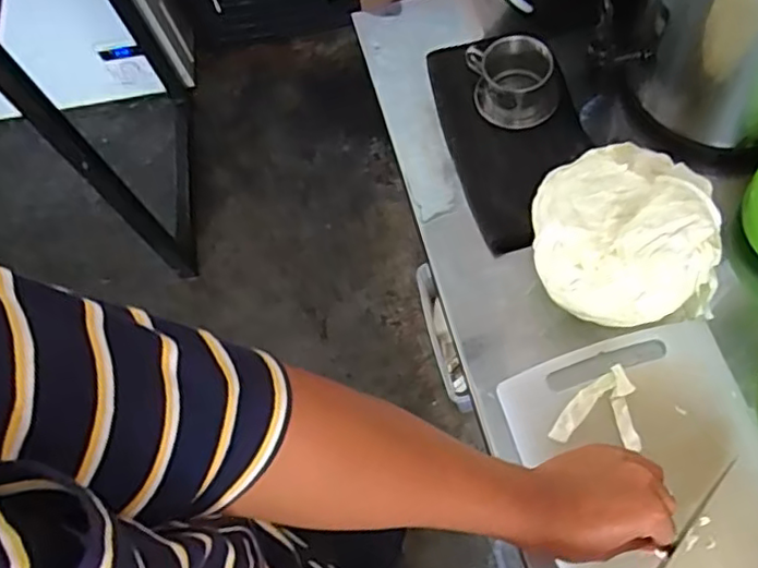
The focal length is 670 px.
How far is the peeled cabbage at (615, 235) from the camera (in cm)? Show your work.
Opposite edges: (533, 237), (722, 238)
Real size: about 17.3 cm
Size in the image = sqrt((722 - 533)^2 + (238 - 237)^2) = 189 px
Distance = focal length * real size / size in the image = 670 * 17.3 / 189 = 61.3 cm
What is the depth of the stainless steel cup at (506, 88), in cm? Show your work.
Opposite edges: (514, 34), (514, 130)
Real size: about 10.3 cm
Size in the image = 130 - 34 = 96 px
Distance = focal length * real size / size in the image = 670 * 10.3 / 96 = 71.9 cm
